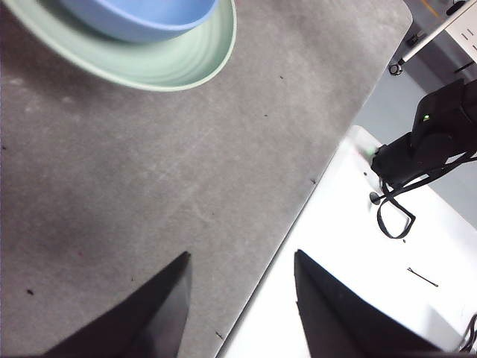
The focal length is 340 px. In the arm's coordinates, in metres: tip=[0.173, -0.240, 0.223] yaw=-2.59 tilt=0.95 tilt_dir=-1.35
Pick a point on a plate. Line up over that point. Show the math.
Plate: at (171, 63)
Where the gripper would land: (148, 325)
Gap right in the image ~ -0.020 m (measured parallel to the ground, though from here the point appears right of the landing spot)
Gap up in the image ~ 0.223 m
Image right, in the arm's axes = (cos(yaw), sin(yaw)) = (cos(-2.59), sin(-2.59)) = (-0.852, -0.524)
Image up, in the arm's axes = (-sin(yaw), cos(yaw)) = (0.524, -0.852)
Move = gap right * image right + gap up * image up = -0.020 * (-0.852, -0.524) + 0.223 * (0.524, -0.852) = (0.134, -0.180) m
New position = tip + move = (0.173, -0.240) + (0.134, -0.180) = (0.307, -0.420) m
Length of the move = sqrt(0.134**2 + (-0.180)**2) = 0.224 m
Lined up before the move (within 0.02 m)? 0.224 >= 0.02, so no
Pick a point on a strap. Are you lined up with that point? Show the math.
Strap: at (383, 218)
Where the gripper would land: (148, 325)
Gap right in the image ~ 0.303 m
Gap up in the image ~ 0.147 m
Image right, in the arm's axes = (cos(yaw), sin(yaw)) = (cos(-2.59), sin(-2.59)) = (-0.852, -0.524)
Image up, in the arm's axes = (-sin(yaw), cos(yaw)) = (0.524, -0.852)
Move = gap right * image right + gap up * image up = 0.303 * (-0.852, -0.524) + 0.147 * (0.524, -0.852) = (-0.181, -0.284) m
New position = tip + move = (0.173, -0.240) + (-0.181, -0.284) = (-0.008, -0.524) m
Length of the move = sqrt((-0.181)**2 + (-0.284)**2) = 0.337 m
Lined up (within 0.02 m)? 0.337 >= 0.02, so no
